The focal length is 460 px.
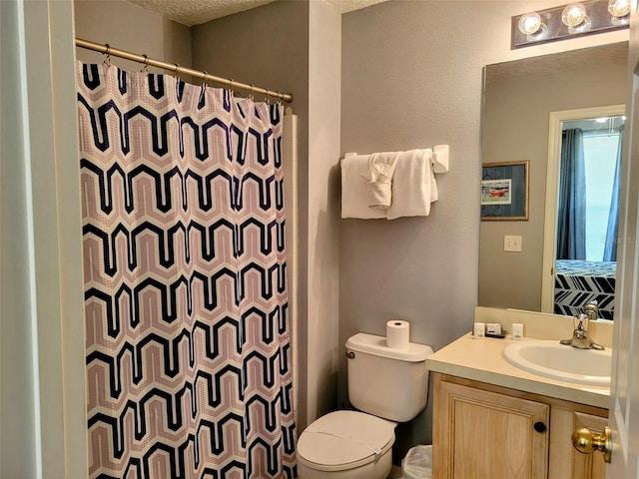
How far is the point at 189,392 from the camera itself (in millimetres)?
1850

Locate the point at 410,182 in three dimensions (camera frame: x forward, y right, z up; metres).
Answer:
(2.18, 0.43, 0.27)

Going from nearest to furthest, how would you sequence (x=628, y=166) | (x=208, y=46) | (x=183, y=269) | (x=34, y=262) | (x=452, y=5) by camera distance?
(x=34, y=262) < (x=628, y=166) < (x=183, y=269) < (x=452, y=5) < (x=208, y=46)

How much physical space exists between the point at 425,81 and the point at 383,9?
45 centimetres

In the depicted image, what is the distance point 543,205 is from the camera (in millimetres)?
1951

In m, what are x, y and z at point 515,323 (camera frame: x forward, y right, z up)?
(2.03, 0.86, -0.37)

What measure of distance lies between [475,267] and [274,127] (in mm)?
1173

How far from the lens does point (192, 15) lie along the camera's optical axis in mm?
2512

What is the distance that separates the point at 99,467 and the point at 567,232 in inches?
78.7

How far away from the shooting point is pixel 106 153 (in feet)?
5.16

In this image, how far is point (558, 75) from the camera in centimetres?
191

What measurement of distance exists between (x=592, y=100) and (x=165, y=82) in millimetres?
1669

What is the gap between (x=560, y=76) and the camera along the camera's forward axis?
190 centimetres

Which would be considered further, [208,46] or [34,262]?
[208,46]

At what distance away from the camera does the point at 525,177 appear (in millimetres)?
1993

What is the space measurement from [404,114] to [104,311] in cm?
162

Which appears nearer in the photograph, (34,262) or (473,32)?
(34,262)

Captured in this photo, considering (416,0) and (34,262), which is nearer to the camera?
(34,262)

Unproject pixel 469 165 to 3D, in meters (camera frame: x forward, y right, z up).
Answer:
(2.14, 0.70, 0.34)

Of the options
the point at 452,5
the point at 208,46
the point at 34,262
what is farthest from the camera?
the point at 208,46

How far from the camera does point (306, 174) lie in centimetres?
230

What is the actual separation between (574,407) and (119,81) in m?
1.86

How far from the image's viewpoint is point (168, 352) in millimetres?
1781
